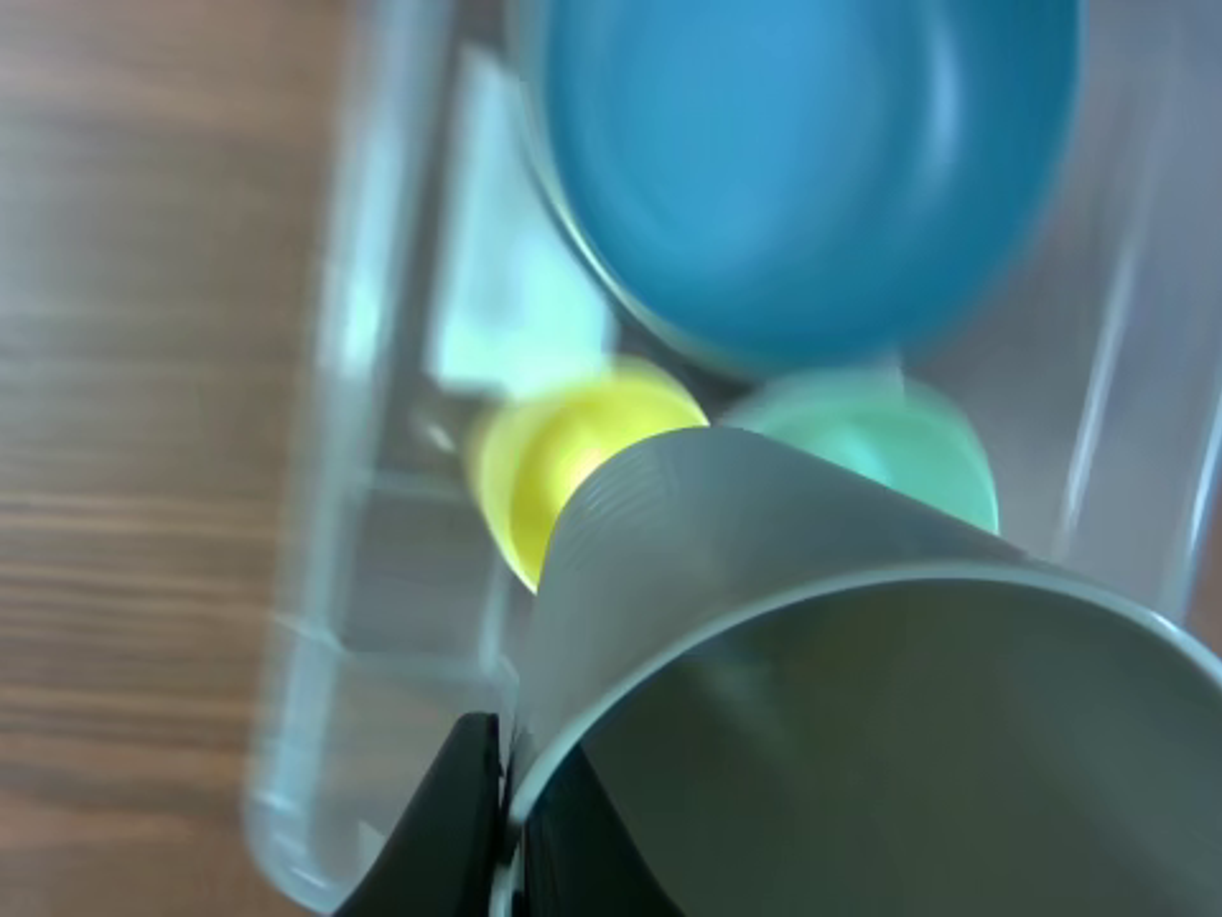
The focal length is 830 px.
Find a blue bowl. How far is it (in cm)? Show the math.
Position in the image: (800, 149)
Opposite edges: (548, 188), (1047, 188)
Size in pixels = 1047 - 548 = 499 px
Real size: about 18.6 cm
Depth = focal length * real size / size in pixels = 830 * 18.6 / 499 = 30.9 cm
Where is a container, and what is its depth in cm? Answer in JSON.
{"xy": [1093, 368], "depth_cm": 39.7}
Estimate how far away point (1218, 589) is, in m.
0.436
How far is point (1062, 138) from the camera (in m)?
0.303
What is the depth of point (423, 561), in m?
0.331
